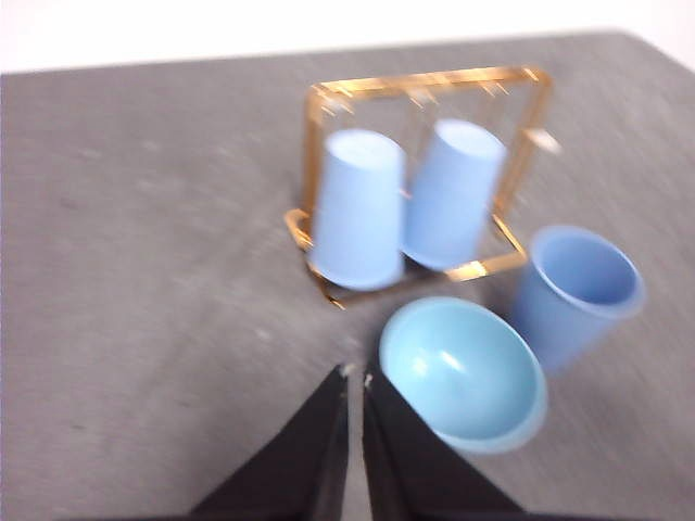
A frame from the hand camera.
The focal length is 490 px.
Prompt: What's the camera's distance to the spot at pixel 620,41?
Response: roughly 1001 mm

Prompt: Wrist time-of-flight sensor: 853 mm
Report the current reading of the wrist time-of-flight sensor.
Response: The wrist time-of-flight sensor reads 853 mm.

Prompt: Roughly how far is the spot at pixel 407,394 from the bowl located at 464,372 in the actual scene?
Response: roughly 54 mm

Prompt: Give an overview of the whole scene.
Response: A gold-coloured rack holds two light blue cups upside down on a speckled dark grey surface. In front of it are a light blue bowl and another blue cup standing to the right. The dark jaws of a gripper enter from the bottom of the picture.

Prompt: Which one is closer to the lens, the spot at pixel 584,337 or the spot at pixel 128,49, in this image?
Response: the spot at pixel 584,337

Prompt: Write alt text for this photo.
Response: A robot gripper reaches toward blue dishware and a gold-coloured rack on a dark grey surface.

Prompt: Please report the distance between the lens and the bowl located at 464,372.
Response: roughly 413 mm

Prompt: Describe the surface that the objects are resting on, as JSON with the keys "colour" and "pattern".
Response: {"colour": "dark grey", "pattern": "mottled with lighter specks"}

